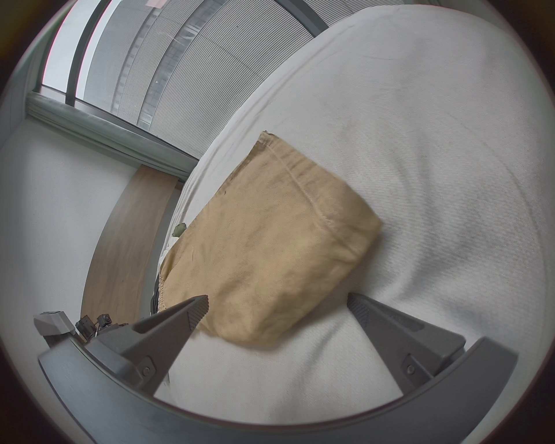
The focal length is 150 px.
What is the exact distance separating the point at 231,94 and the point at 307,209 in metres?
1.184

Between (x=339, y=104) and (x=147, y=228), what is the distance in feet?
4.213

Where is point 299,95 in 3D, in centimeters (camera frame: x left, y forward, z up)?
(-4.0, 21.7, 22.9)

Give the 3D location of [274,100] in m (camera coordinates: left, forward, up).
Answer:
(0.006, 0.297, 0.292)

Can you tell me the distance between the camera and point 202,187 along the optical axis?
0.497 meters

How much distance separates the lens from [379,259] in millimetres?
68

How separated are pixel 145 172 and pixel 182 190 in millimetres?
411

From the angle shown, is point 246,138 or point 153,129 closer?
point 246,138

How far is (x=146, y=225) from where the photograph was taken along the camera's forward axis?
895 mm

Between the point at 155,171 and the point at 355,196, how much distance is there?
5.232 feet

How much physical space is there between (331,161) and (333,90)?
0.131m

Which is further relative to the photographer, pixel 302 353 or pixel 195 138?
pixel 195 138

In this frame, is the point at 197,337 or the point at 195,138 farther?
the point at 195,138

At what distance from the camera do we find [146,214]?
91.9cm

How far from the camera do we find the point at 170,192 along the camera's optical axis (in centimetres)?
113.7

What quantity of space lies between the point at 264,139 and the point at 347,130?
140mm

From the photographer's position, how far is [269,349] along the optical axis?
97mm

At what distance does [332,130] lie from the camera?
0.419 ft

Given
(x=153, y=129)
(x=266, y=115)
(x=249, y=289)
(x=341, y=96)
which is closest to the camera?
(x=249, y=289)

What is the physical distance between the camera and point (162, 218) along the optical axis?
103.6cm

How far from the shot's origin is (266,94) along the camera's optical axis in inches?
14.84

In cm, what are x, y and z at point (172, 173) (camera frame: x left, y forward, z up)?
(95.1, 115.7, 45.7)

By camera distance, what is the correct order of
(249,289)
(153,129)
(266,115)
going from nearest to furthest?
(249,289), (266,115), (153,129)
